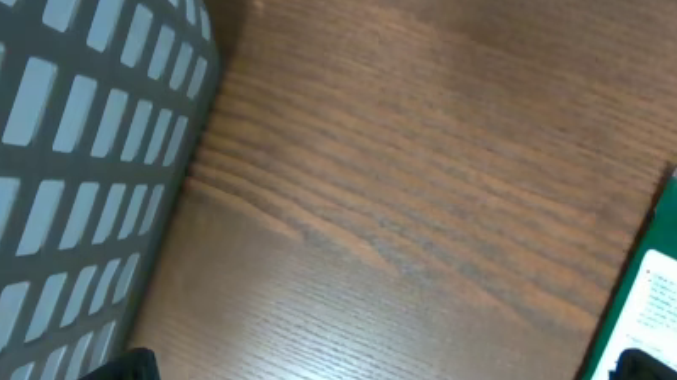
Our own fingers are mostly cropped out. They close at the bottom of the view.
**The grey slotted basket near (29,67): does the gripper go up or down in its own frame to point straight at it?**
up

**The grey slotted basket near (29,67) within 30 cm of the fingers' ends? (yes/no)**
yes

